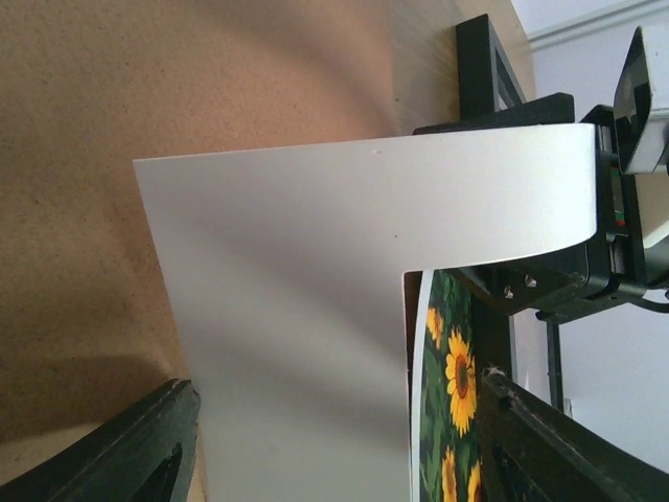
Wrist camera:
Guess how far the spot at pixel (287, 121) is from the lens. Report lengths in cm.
13.9 cm
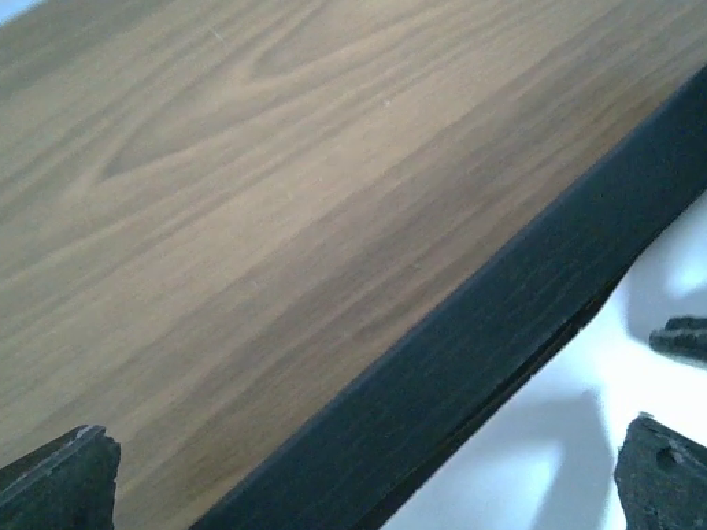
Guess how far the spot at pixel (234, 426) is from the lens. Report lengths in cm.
11.9 cm
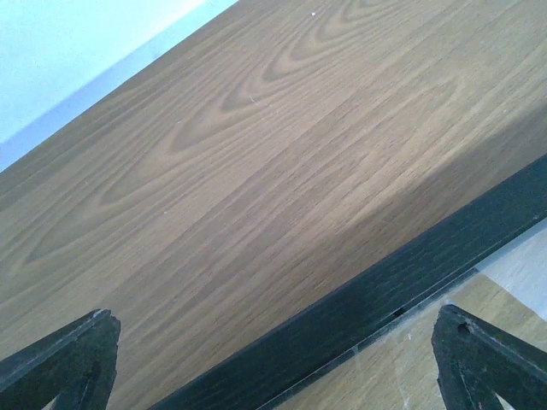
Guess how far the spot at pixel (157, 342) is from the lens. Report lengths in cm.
14.9 cm
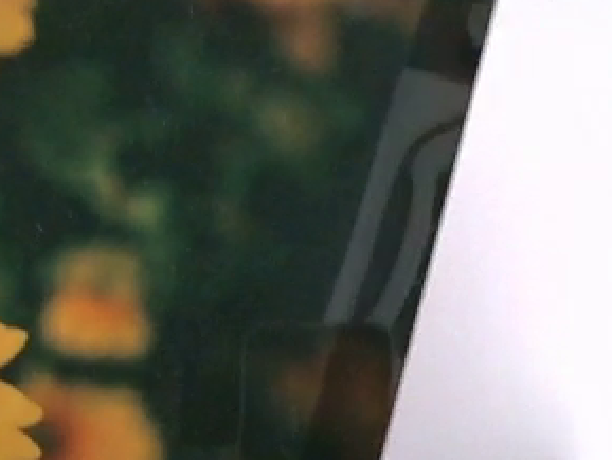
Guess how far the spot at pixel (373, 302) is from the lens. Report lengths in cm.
13.9 cm
